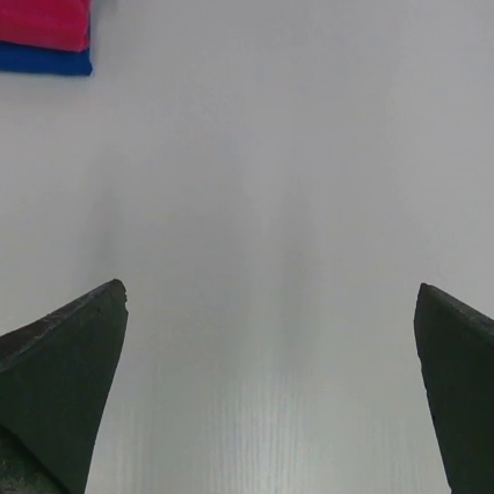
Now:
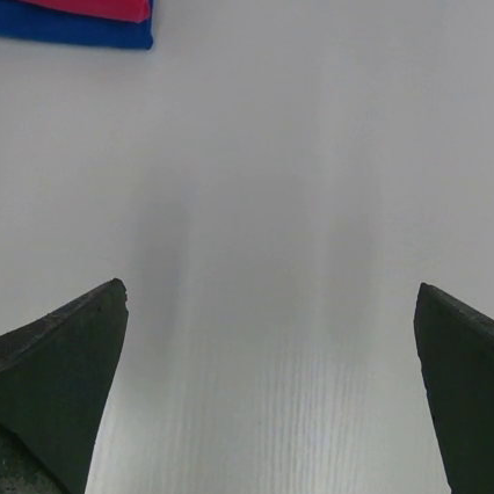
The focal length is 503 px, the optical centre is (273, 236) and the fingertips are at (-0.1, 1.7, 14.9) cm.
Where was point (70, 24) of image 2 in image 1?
[13, 54]
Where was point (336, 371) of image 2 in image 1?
[281, 381]
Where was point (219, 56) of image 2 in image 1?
[152, 80]
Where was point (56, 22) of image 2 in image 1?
[0, 52]
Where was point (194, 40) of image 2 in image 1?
[128, 66]
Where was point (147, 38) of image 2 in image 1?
[87, 66]
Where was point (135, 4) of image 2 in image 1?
[75, 35]
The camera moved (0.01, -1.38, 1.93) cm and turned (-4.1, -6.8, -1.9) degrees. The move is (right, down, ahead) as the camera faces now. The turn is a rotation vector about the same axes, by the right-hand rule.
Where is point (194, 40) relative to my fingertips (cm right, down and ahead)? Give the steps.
In image 1: (128, 66)
Lens distortion: too large to triangulate
Depth by eye: about 34.8 cm
Right of the camera = (x - centre x) * depth / focal length = (194 - 273) * 34.8 / 503 = -5.5 cm
Down from the camera = (y - centre y) * depth / focal length = (40 - 236) * 34.8 / 503 = -13.6 cm
Offset = (right, down, depth) - fingertips = (-5.5, -13.6, 34.8) - (-0.1, 1.7, 14.9) = (-5.4, -15.3, 19.9) cm
Is that point where the fingertips would close? no
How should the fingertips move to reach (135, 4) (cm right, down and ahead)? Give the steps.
In image 1: (75, 35)
Lens distortion: small
Corrected for the turn = (75, 35) rotated by (4.1, 6.8, 1.9) degrees = (143, -5)
Parallax in y = -5 - 4 = -9 px, too small to triangulate
Depth by eye: about 29.2 cm
Right of the camera: about -8.1 cm
Down from the camera: about -13.6 cm
Offset = (right, down, depth) - fingertips = (-8.1, -13.6, 29.2) - (-0.1, 1.7, 14.9) = (-8.0, -15.3, 14.3) cm
Is that point where the fingertips would close? no
